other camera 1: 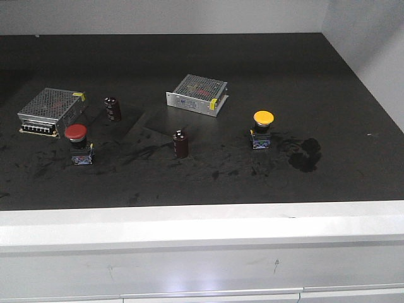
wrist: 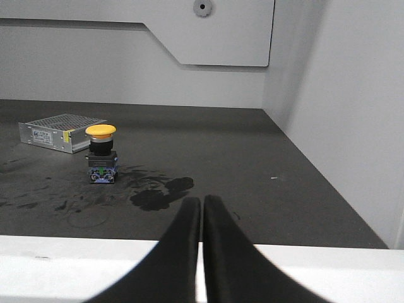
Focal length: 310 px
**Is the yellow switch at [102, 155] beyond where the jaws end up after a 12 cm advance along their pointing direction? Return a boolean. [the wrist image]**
true

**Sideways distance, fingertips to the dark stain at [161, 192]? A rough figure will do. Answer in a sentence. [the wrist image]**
Taken left-right from the claw, the dark stain at [161, 192] is located 5 cm left.

